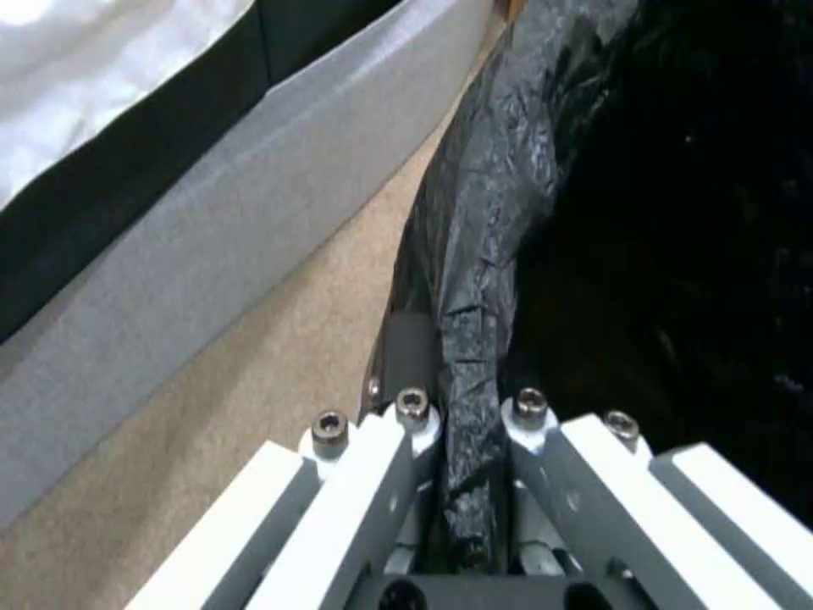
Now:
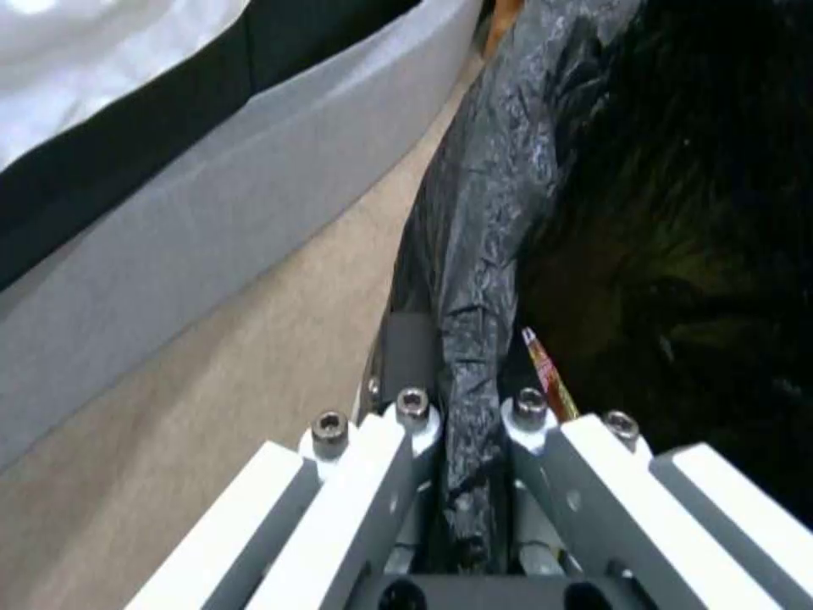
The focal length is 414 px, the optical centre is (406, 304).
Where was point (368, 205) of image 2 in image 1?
[394, 192]
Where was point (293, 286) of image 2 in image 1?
[320, 285]
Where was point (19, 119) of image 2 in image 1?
[20, 145]
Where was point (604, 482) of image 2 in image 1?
on the gripper
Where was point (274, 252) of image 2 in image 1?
[299, 251]
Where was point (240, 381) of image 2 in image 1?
[272, 391]
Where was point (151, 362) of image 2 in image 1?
[180, 376]
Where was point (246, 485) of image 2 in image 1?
on the gripper
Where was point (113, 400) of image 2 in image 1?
[144, 419]
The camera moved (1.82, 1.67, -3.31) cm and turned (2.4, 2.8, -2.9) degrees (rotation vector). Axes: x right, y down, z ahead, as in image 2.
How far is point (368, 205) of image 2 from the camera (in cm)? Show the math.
Same point in image 1: (394, 192)
Lens distortion: small, but non-square pixels can throw off triangulation
Estimated depth ≈ 70.4 cm
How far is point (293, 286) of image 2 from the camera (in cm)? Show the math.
Same point in image 1: (320, 285)
Lens distortion: small
Corrected for the turn = (320, 285) rotated by (-2.4, -2.8, 2.9) degrees = (299, 297)
Parallax in y = 297 − 286 = 11 px
Pixels from centre = 297 − 304 = -7 px
Depth = (focal length × move down − pixels from centre × move ahead) / parallax = (414 × 1.67 − (-7) × (-3.31)) / 11 = (691.38 − 23.17) / 11 = 668.21 / 11 = 60.7 cm
